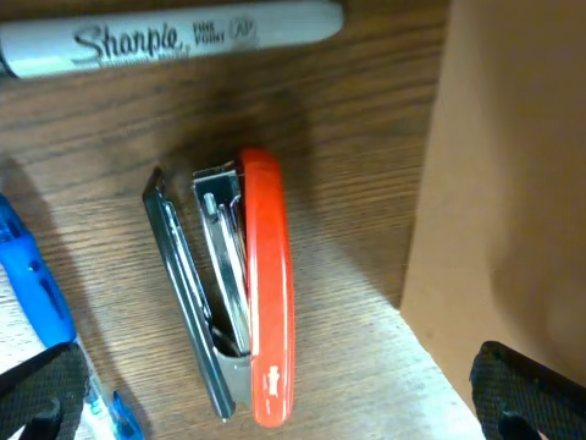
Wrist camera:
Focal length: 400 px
From the viewpoint of this photo, point [338, 280] is six inches away.
From where the picture was taken, point [73, 208] is about five inches away.
Given point [408, 196] and point [237, 54], the farther one from the lens is point [408, 196].
